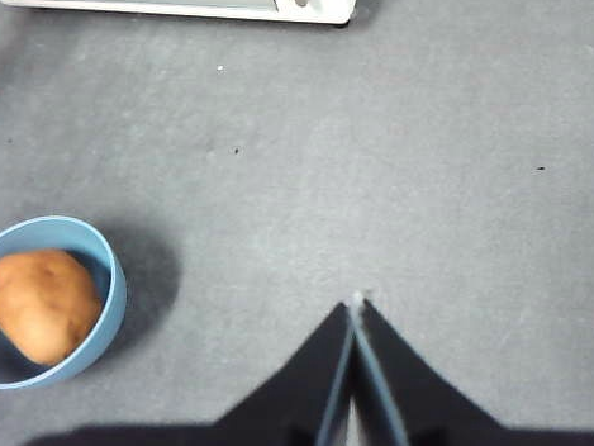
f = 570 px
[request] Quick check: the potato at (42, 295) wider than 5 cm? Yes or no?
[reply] yes
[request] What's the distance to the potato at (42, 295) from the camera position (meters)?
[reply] I'd estimate 0.376 m.
